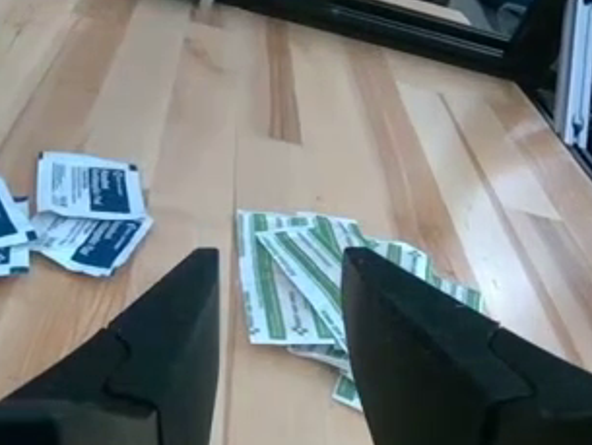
How wide do my fingers need to spread to hold the small white packet @ (88, 185)? Tell me briefly. Answer: The width across the small white packet @ (88, 185) works out to 0.049 meters.
Depth of the small white packet @ (88, 185) from the viewer? Tell me briefly. Answer: Along the camera's viewing axis, the small white packet @ (88, 185) is 0.306 meters out.
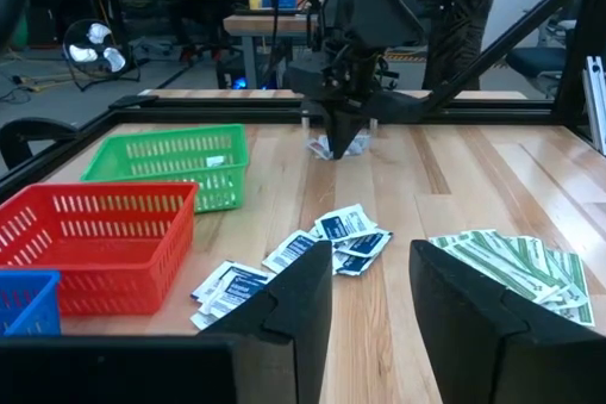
How wide do my fingers need to spread to hold the white packet @ (344, 224)? Tell me briefly. Answer: The width across the white packet @ (344, 224) works out to 0.052 meters.
Depth of the white packet @ (344, 224) from the viewer? Tell me briefly. Answer: Along the camera's viewing axis, the white packet @ (344, 224) is 0.373 meters out.
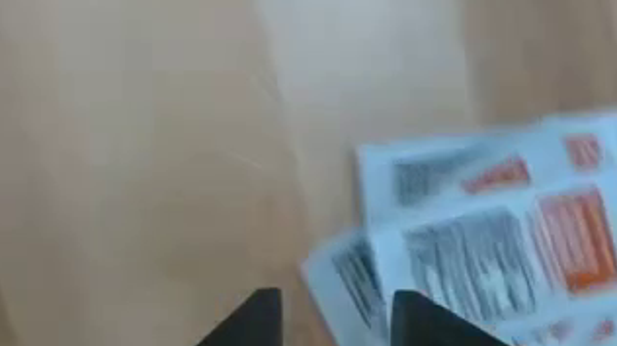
Depth of the orange label @ (578, 245) from the viewer? Tell me briefly. Answer: Along the camera's viewing axis, the orange label @ (578, 245) is 0.152 meters out.
